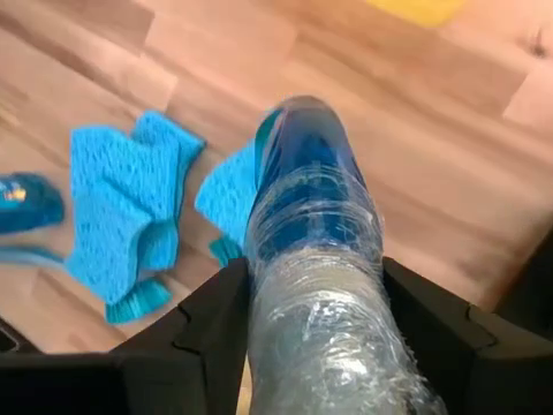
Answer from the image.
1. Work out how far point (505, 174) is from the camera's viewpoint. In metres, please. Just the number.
0.273
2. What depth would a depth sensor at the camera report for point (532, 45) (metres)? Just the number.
0.259
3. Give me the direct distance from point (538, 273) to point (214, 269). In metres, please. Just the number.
0.263
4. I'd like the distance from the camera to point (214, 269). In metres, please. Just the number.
0.359
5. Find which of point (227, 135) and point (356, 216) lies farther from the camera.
point (227, 135)
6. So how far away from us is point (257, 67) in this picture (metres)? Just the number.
0.325
